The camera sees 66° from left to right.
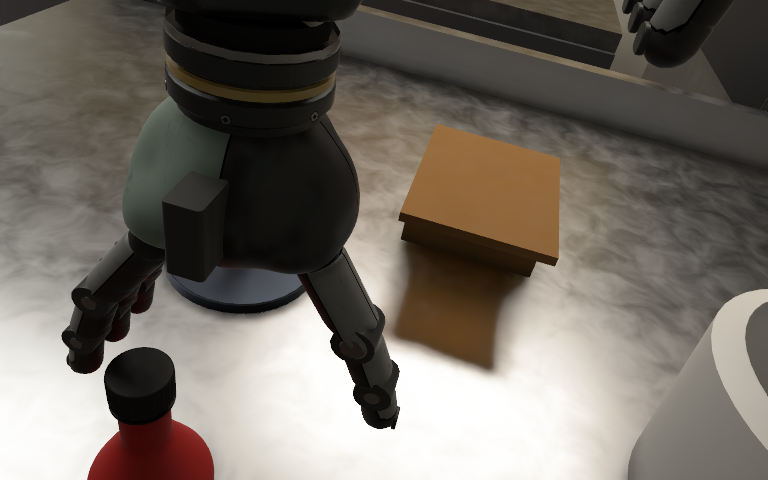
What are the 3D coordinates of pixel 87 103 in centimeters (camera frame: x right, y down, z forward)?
(-47.0, -21.6, 93.9)

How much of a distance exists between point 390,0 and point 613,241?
1310 millimetres

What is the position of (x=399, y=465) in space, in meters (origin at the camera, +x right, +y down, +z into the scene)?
(0.014, 0.206, 0.540)

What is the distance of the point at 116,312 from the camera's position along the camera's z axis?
29.8 cm

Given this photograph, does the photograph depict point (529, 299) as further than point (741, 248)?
No

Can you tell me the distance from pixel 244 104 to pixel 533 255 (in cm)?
50.8

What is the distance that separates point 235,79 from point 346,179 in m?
0.058

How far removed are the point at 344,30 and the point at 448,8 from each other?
2.494ft

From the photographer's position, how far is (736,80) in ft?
4.956

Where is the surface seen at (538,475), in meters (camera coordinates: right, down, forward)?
(0.145, 0.222, 0.557)

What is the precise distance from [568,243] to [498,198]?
0.209 m

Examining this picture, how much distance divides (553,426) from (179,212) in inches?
20.49

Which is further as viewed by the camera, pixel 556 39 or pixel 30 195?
pixel 556 39

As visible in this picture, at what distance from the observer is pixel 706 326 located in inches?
30.54

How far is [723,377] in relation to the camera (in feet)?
1.451

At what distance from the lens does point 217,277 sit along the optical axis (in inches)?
26.88

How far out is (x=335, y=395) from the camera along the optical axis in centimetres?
58.7

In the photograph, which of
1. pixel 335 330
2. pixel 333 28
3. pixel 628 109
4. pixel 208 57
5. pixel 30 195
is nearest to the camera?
pixel 208 57

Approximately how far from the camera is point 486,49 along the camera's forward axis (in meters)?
1.207

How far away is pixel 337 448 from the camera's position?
1.779 feet

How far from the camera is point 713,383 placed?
1.479 feet

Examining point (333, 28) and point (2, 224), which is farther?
point (2, 224)

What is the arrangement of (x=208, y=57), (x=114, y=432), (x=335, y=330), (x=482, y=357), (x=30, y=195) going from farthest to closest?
(x=30, y=195)
(x=482, y=357)
(x=114, y=432)
(x=335, y=330)
(x=208, y=57)
